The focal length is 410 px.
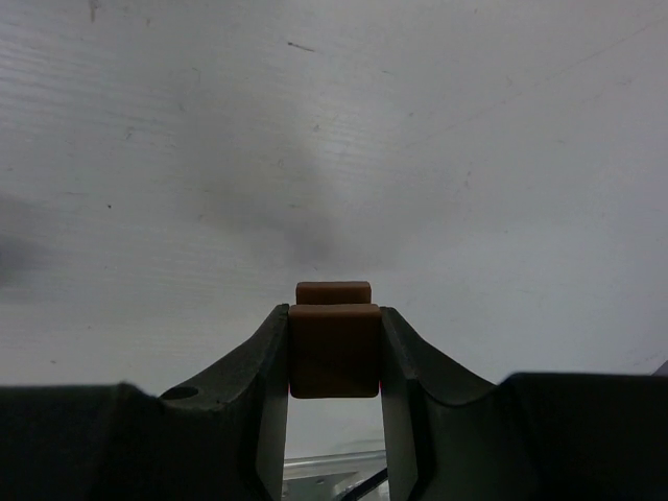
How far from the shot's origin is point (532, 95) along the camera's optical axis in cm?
17.3

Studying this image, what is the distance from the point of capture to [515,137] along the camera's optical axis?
0.601 feet

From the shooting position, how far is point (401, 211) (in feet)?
0.631

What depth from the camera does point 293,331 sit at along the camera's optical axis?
0.413 ft

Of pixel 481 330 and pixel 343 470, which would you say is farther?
pixel 343 470

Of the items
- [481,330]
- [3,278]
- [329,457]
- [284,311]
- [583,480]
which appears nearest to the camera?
[583,480]

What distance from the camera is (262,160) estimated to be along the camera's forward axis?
0.527ft

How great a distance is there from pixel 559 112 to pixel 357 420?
229 mm

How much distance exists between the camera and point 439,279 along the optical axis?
0.226m

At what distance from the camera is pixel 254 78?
0.142m

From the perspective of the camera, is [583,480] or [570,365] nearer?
[583,480]

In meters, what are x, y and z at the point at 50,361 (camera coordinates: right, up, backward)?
(-0.138, -0.050, -0.192)

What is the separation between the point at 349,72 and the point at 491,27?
0.056 meters

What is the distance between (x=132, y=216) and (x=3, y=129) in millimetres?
47

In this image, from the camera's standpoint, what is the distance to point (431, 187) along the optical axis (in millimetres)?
188

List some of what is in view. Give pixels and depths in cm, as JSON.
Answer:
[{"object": "reddish-brown block", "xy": [334, 350], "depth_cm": 12.8}]

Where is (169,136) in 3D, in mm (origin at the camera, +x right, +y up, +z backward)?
(-62, 43, -146)

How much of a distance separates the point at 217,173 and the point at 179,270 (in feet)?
0.165
